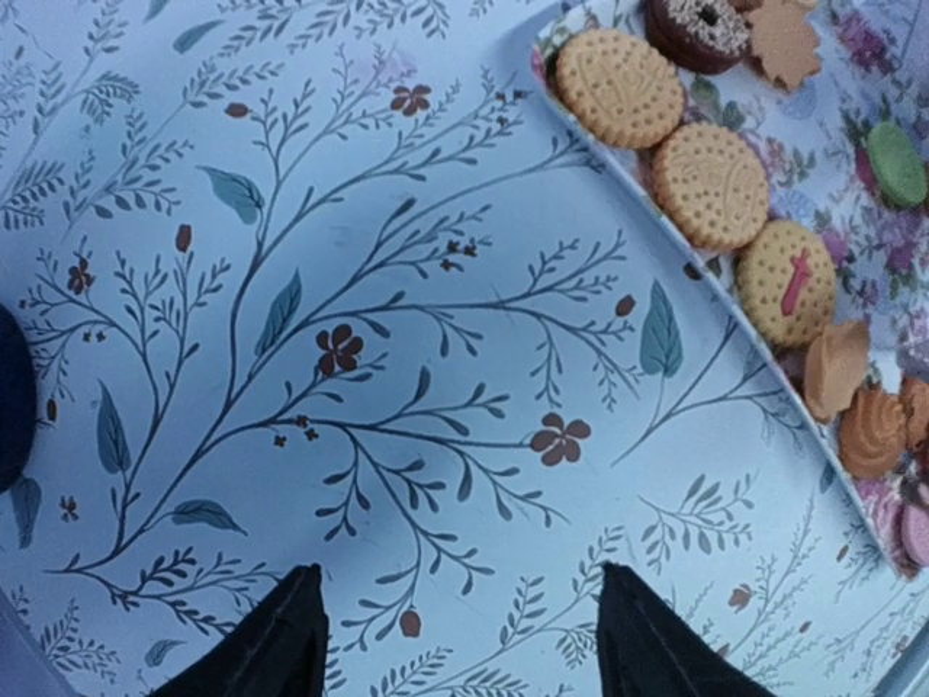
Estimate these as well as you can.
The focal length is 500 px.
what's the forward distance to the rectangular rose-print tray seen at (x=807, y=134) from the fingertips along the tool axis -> It's 5.1 inches.
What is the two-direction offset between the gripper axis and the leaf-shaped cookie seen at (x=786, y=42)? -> 5.5 inches to the right and 5.4 inches up, then it's aligned.
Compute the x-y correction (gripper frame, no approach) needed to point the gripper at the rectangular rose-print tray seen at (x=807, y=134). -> The alignment correction needed for the rectangular rose-print tray seen at (x=807, y=134) in the gripper frame is 6.0 inches to the right and 3.8 inches up.
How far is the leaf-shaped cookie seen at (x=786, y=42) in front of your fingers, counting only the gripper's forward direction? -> 5.2 inches more.
